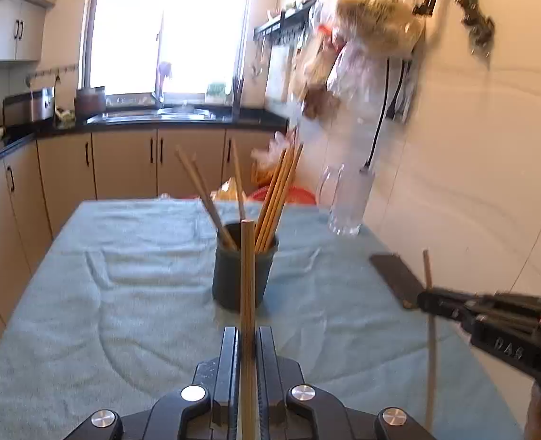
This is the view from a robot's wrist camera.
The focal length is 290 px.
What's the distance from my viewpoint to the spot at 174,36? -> Its depth is about 1739 mm.
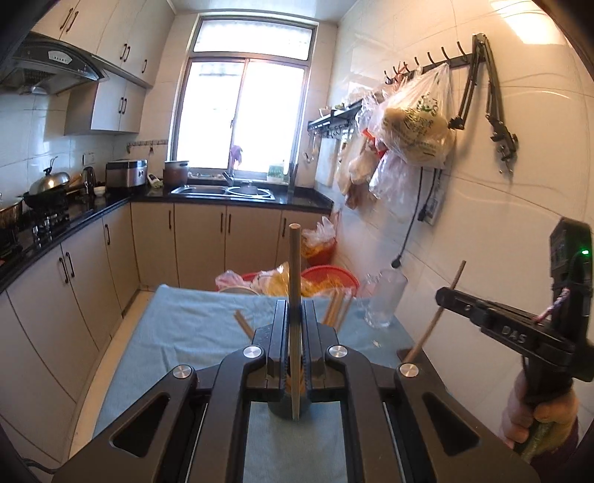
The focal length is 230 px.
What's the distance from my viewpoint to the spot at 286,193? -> Its depth is about 1852 mm.
